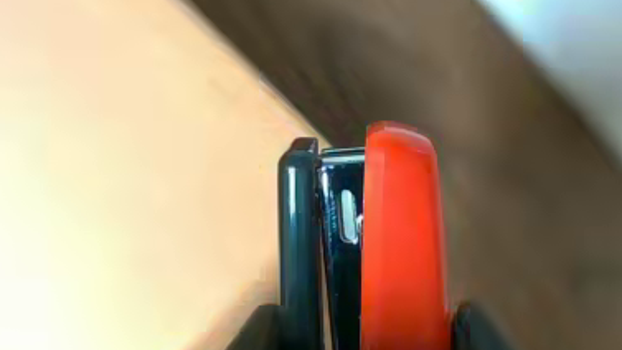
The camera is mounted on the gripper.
### Could you figure out which of the spot at pixel <395, 288> and the spot at pixel <568, 248> is farther away?
The spot at pixel <568, 248>.

### Now determine: the spot at pixel <179, 137> or the spot at pixel <398, 253>, which is farther from the camera?
The spot at pixel <179, 137>.

### Estimate the distance between the camera and the spot at pixel <5, 180>. Use centimeters.
22.4 cm.

### How far is the spot at pixel <5, 180> from the spot at pixel <398, 253>, in centimeters?
20.1 cm.

